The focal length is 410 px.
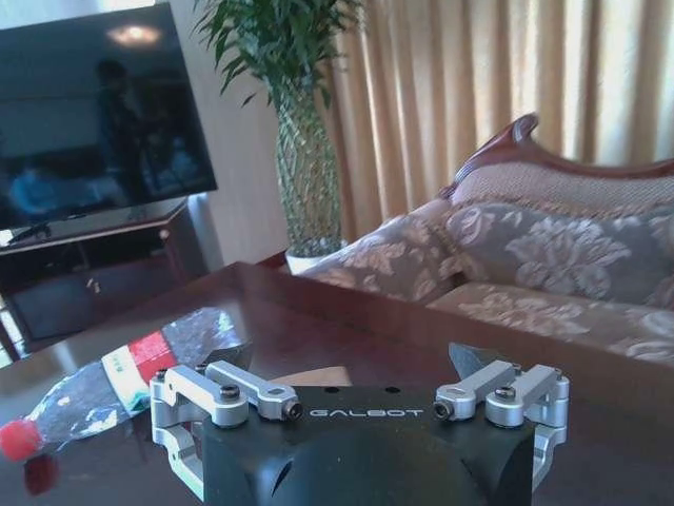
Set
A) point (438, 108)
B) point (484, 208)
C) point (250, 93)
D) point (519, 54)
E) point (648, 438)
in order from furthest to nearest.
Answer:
1. point (250, 93)
2. point (438, 108)
3. point (519, 54)
4. point (484, 208)
5. point (648, 438)

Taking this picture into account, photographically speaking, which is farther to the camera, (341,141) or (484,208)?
(341,141)

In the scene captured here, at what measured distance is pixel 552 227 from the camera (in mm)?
1236

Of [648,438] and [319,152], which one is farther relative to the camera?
[319,152]

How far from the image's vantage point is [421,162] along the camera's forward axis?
237.5cm

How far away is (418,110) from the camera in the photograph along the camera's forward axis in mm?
2272

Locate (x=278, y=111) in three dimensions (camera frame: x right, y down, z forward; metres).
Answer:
(-0.255, -0.683, 1.941)

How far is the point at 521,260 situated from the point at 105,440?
4.005 ft

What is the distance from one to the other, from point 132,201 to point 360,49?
60.83 inches

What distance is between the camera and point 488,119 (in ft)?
6.733

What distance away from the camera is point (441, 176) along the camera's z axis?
235.0 centimetres

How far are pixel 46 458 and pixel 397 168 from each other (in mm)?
2348

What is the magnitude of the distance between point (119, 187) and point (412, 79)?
1.681 metres

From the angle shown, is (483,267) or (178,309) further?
(483,267)

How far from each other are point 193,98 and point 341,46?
900 mm

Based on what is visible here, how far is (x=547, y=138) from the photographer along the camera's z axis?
74.07 inches

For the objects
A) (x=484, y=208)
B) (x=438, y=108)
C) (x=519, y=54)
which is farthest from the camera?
(x=438, y=108)

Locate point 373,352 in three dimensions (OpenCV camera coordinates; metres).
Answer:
(0.041, 0.097, 0.413)

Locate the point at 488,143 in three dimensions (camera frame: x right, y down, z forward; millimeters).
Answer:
(592, -427, 1564)

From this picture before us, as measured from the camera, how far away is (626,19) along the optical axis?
1.549m

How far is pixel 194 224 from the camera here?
8.487ft

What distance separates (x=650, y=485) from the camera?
24.2 centimetres

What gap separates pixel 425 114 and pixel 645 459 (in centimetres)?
221.8
